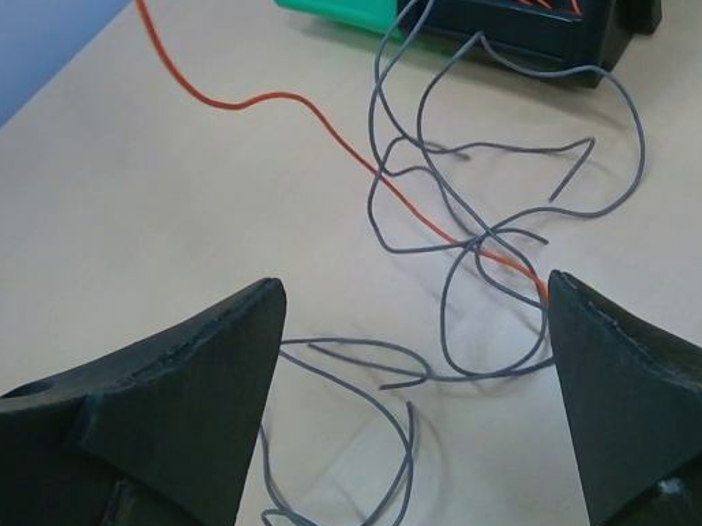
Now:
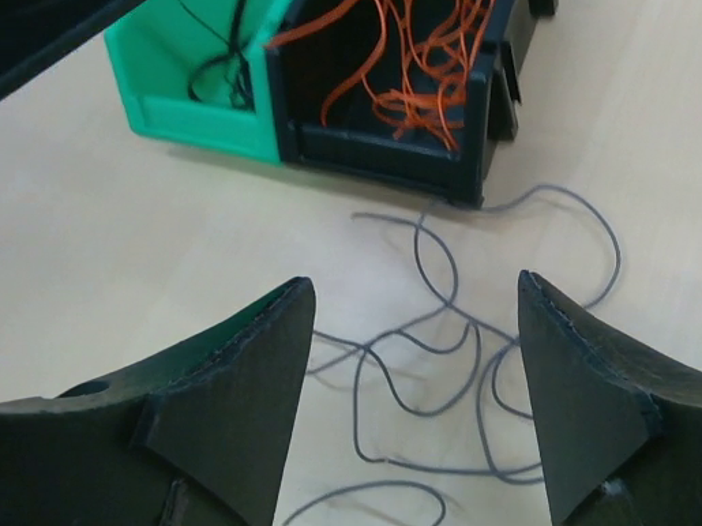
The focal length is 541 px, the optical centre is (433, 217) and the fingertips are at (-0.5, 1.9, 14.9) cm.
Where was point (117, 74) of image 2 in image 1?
out of view
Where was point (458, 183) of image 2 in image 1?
[577, 53]
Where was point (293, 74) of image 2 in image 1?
out of view
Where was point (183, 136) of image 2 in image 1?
[316, 4]
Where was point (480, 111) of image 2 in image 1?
out of view
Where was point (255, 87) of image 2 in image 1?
out of view
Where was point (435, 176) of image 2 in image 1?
[552, 46]
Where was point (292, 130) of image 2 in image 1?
out of view
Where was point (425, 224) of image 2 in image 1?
[541, 116]
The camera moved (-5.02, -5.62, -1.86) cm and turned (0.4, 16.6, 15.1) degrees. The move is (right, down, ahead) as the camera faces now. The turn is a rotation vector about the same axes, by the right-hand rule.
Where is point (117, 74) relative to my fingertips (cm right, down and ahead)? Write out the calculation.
Match in image 1: out of view, so can't triangulate
Depth ≈ 30.8 cm
Right of the camera ≈ -18.2 cm
Down from the camera ≈ -8.3 cm
Offset = (right, down, depth) - fingertips = (-18.2, -8.3, 30.8) - (-0.5, 1.9, 14.9) = (-17.7, -10.2, 15.9) cm
Between the fingers? no
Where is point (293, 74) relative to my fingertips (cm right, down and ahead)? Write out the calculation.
Match in image 1: out of view, so can't triangulate
Depth ≈ 28.7 cm
Right of the camera = (x - centre x) × depth / focal length = (293 - 433) × 28.7 / 541 = -7.4 cm
Down from the camera = (y - centre y) × depth / focal length = (74 - 217) × 28.7 / 541 = -7.6 cm
Offset = (right, down, depth) - fingertips = (-7.4, -7.6, 28.7) - (-0.5, 1.9, 14.9) = (-6.9, -9.5, 13.8) cm
Between the fingers? no
